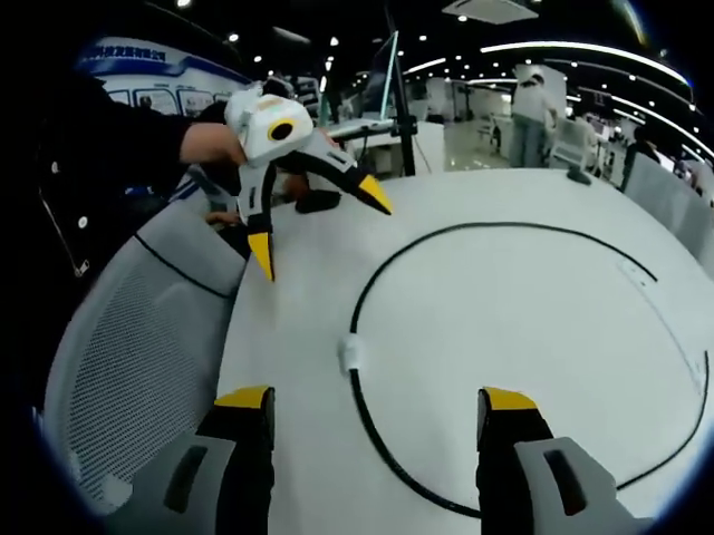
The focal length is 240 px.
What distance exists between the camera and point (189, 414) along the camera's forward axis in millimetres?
156

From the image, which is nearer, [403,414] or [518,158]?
[403,414]

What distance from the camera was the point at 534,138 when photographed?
204.7 centimetres

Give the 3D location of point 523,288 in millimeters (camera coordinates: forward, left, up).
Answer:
(227, -182, -13)

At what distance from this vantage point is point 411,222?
0.37 metres

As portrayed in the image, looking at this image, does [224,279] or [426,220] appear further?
[426,220]

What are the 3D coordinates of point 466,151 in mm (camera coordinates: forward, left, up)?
(3229, -1671, 2070)

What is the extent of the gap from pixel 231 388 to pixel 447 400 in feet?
0.64

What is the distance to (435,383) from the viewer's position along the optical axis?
170 millimetres

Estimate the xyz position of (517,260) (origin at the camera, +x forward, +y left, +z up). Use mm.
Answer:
(264, -199, 22)

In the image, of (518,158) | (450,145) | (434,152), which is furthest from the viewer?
(450,145)

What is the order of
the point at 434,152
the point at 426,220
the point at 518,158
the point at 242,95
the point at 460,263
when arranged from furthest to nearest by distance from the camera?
the point at 518,158, the point at 434,152, the point at 426,220, the point at 460,263, the point at 242,95

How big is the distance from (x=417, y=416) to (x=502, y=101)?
527.8 centimetres

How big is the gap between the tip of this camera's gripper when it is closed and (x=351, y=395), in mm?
60

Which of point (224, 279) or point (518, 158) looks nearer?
point (224, 279)

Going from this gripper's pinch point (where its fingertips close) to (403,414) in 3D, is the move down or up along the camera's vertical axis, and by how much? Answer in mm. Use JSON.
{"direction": "down", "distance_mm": 42}

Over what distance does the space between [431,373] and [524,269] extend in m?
0.19

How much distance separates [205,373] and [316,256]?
217 millimetres

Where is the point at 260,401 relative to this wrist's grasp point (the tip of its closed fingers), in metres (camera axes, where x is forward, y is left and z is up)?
(-0.043, 0.048, 0.009)

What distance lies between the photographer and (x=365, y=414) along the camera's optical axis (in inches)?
6.18

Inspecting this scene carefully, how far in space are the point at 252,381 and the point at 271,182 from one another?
0.685 feet

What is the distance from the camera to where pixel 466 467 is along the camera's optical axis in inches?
4.40

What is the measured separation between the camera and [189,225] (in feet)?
0.90

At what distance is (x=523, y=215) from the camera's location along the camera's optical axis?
347 mm

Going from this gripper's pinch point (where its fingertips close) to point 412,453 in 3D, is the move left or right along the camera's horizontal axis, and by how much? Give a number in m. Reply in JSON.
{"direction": "right", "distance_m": 0.029}

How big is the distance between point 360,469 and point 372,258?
0.24 metres

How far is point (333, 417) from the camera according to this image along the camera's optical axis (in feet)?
0.52
